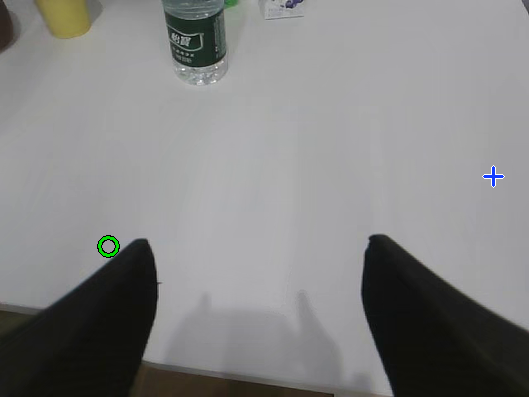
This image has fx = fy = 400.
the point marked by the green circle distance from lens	31.1 cm.
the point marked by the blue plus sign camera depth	35.5 cm.
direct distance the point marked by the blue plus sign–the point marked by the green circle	32.6 cm.
